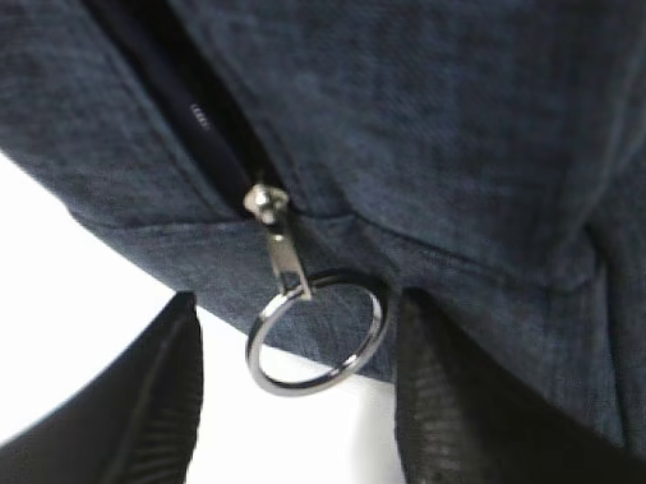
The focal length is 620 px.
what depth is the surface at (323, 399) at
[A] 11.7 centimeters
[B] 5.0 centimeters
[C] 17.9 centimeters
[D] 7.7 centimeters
C
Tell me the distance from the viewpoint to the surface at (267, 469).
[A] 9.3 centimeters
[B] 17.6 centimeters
B
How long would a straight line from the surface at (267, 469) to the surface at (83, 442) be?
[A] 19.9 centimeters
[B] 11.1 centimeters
B
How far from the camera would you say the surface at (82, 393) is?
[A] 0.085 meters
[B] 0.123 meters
A
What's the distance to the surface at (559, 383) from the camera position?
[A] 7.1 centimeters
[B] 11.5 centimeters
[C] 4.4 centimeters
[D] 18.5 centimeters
B
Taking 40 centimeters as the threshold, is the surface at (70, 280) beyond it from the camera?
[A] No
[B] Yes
A
